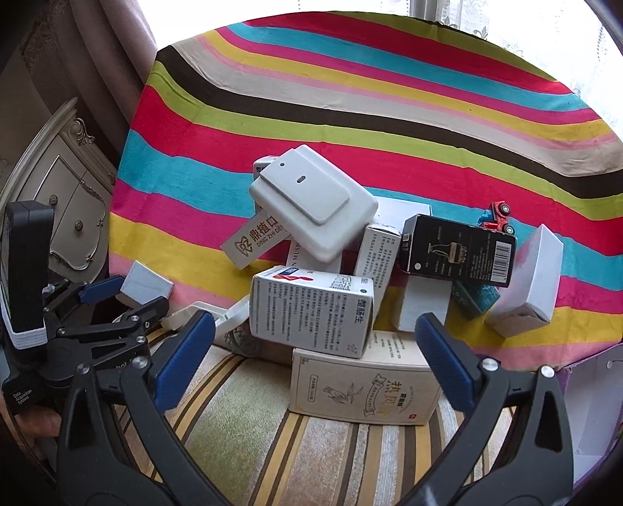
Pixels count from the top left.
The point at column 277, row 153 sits 0.29 metres from the camera.
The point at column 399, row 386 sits 0.11 metres from the camera.
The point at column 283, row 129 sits 0.31 metres from the camera.
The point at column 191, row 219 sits 0.25 metres from the camera.
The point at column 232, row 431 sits 0.11 metres from the camera.
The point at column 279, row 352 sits 0.18 metres from the camera.
